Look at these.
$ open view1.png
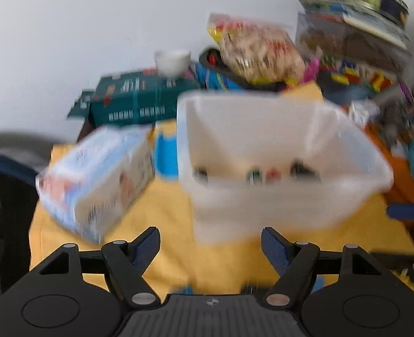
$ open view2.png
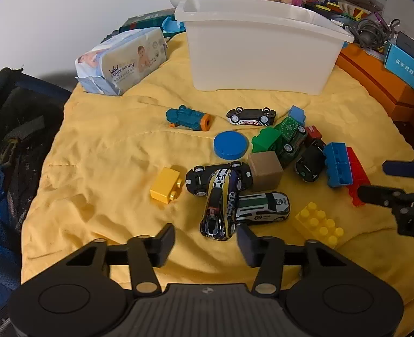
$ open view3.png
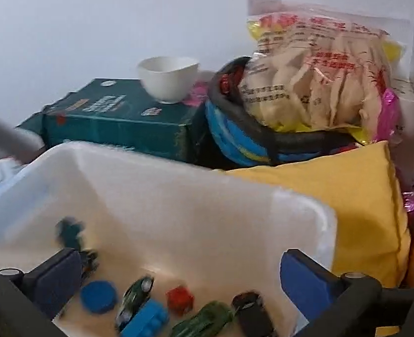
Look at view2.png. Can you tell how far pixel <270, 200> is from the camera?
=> 0.180m
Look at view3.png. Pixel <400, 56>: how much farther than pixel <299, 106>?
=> 0.094m
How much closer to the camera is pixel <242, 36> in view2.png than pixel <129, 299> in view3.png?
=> 0.104m
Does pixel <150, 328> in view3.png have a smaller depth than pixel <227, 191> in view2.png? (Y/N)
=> N
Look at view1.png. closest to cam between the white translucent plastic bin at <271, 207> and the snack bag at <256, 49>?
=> the white translucent plastic bin
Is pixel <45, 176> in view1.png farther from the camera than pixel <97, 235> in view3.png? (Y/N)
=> N
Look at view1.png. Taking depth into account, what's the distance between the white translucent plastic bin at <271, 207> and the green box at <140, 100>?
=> 0.388m
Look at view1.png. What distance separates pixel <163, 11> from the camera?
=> 0.521m
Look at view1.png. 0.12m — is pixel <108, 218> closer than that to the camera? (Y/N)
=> N
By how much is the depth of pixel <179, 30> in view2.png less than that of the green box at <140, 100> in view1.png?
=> 0.231m
